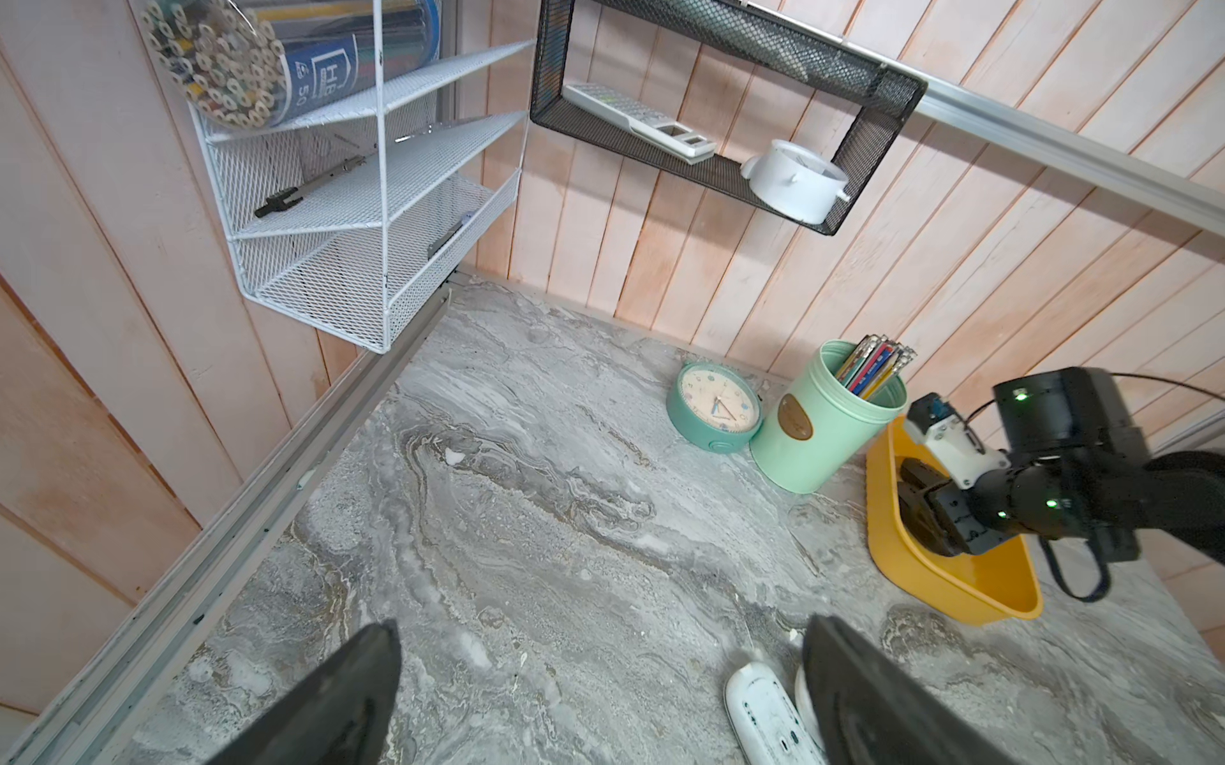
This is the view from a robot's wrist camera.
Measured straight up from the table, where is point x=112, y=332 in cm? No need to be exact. Measured up from the table, point x=112, y=332 is at 15cm.
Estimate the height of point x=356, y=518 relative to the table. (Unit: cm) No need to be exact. Measured up from the table, point x=356, y=518 is at 0cm.
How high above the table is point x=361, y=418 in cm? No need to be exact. Point x=361, y=418 is 0cm above the table.
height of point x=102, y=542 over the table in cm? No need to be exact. Relative to the table, the height of point x=102, y=542 is 3cm.
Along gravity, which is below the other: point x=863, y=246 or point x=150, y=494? Of point x=863, y=246 and point x=150, y=494, point x=150, y=494 is lower.
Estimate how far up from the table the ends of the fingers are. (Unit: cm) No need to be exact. The tool tip's height over the table is 30cm.
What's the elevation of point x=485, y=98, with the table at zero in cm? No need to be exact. Point x=485, y=98 is 21cm above the table.
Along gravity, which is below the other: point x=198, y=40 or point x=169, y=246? Of point x=198, y=40 and point x=169, y=246, point x=169, y=246 is lower.
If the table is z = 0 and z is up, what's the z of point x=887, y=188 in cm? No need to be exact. Relative to the table, the height of point x=887, y=188 is 26cm.
